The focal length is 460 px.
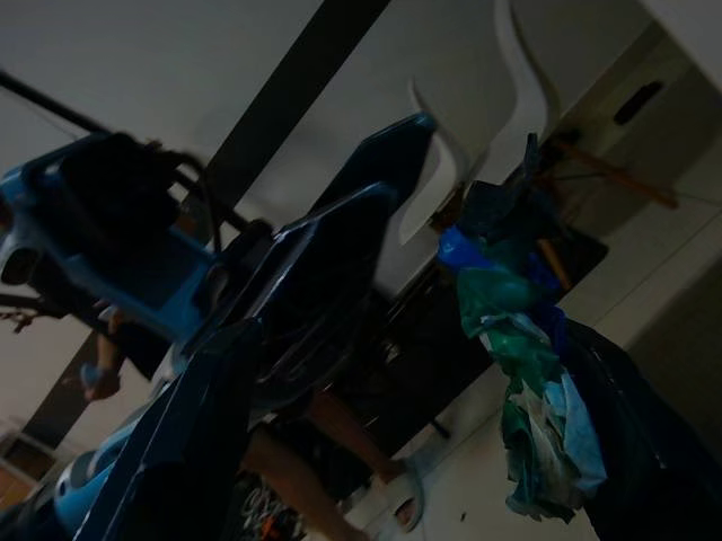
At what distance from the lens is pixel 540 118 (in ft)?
3.598

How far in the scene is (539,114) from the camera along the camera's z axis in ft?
3.602
